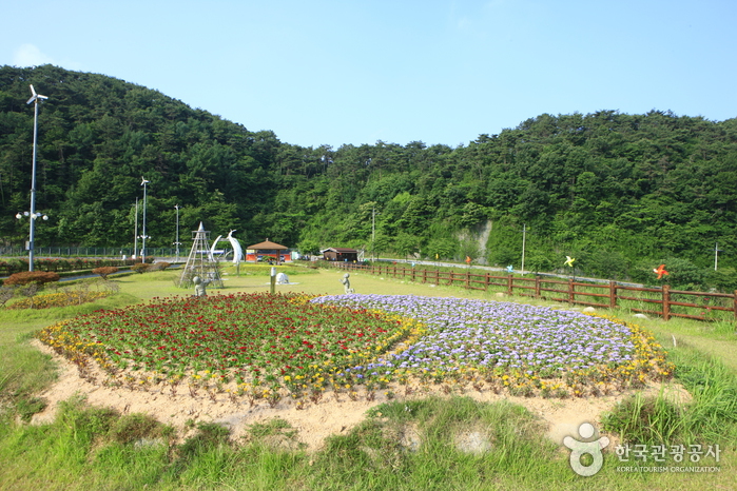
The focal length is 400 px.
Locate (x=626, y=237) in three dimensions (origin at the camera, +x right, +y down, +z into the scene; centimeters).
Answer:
(2957, -91, 4609)

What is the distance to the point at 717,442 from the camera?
3988 millimetres

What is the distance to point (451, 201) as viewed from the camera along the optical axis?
186 feet

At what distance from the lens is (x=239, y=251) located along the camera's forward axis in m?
24.1

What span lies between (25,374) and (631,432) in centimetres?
746

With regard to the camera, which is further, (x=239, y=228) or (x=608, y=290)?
(x=239, y=228)

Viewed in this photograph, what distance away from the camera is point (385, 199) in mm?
68500

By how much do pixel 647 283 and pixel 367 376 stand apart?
1536 inches

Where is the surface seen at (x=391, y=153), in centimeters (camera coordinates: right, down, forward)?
(452, -1797, 7844)

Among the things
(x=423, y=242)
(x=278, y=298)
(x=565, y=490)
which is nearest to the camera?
(x=565, y=490)

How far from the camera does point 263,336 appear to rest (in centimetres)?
663

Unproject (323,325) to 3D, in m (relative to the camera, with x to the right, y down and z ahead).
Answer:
(-0.86, 1.51, 7.63)

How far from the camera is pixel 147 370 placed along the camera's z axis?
210 inches

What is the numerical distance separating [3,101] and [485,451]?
85.7m

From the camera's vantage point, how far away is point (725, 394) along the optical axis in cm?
443

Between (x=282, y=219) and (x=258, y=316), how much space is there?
226ft

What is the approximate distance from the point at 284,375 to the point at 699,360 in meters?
5.83

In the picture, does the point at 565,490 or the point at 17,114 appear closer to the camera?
the point at 565,490

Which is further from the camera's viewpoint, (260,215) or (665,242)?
(260,215)

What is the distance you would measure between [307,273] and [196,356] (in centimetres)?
2505

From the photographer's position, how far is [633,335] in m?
7.24

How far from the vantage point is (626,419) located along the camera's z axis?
404cm

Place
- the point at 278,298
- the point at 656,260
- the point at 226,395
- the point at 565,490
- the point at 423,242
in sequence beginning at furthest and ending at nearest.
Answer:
the point at 423,242 → the point at 656,260 → the point at 278,298 → the point at 226,395 → the point at 565,490
